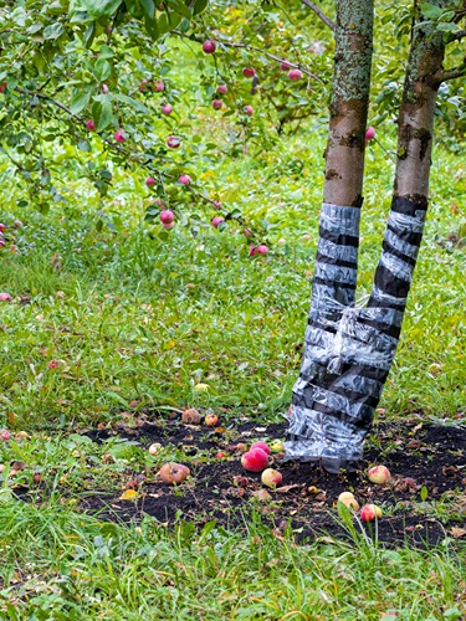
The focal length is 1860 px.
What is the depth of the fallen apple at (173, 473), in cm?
596.5
